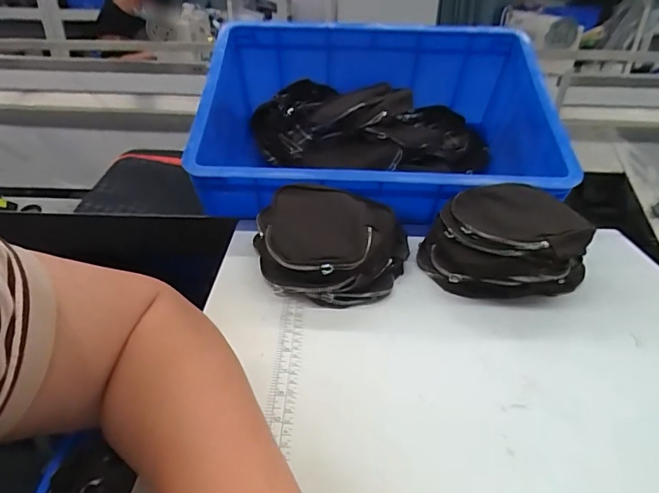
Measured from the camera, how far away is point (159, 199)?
80.4cm

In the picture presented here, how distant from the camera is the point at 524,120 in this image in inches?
33.27

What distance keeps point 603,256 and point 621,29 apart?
5.967 ft

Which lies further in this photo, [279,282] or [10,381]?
[279,282]

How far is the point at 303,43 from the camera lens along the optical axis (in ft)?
2.515

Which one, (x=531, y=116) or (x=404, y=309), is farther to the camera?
(x=531, y=116)

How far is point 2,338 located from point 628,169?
3.224 feet

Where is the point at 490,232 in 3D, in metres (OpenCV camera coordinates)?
(0.168, -0.014, 0.466)

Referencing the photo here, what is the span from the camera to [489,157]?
849mm

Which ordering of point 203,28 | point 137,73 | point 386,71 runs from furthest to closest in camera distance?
point 203,28 → point 137,73 → point 386,71

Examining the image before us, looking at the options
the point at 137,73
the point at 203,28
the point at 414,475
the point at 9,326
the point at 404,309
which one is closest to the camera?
the point at 9,326

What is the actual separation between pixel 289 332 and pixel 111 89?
885 millimetres

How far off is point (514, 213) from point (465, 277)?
93 millimetres

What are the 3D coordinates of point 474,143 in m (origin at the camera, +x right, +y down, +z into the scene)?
(0.271, -0.194, 0.836)

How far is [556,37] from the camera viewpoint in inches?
71.11

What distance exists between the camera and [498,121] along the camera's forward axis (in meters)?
0.874

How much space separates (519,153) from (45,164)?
105.6cm

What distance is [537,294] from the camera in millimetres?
476

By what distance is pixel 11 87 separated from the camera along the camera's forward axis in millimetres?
1047

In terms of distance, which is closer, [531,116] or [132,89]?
[531,116]

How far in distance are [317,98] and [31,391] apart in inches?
26.86

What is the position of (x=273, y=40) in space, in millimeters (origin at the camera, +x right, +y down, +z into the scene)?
(-96, -355, 767)

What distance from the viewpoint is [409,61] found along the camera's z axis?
2.542 feet
